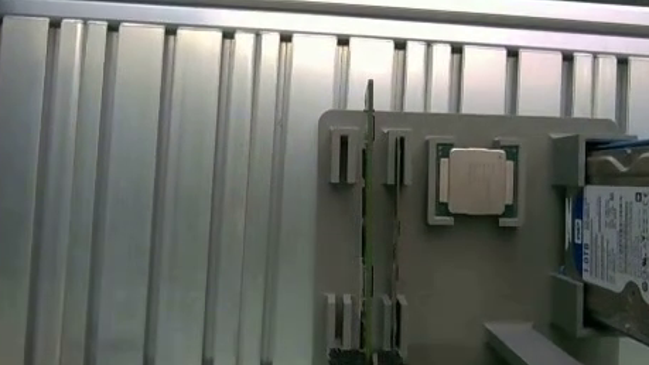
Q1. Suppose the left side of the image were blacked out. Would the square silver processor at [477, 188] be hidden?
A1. No.

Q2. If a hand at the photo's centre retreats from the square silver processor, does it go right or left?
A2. Left.

